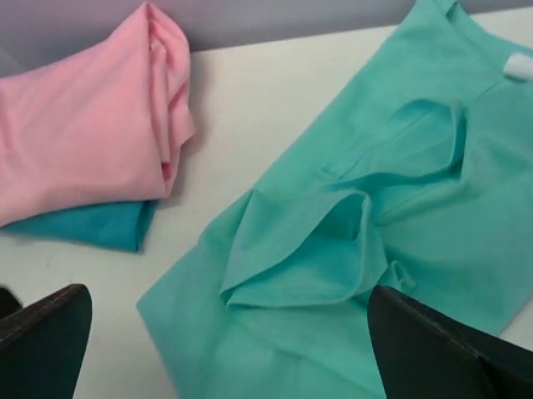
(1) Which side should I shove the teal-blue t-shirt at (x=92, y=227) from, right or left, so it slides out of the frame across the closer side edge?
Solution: right
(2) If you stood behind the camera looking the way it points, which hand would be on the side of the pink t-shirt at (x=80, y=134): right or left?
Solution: left
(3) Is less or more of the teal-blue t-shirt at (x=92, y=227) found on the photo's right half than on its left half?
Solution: less
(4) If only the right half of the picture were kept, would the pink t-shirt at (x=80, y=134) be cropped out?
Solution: yes
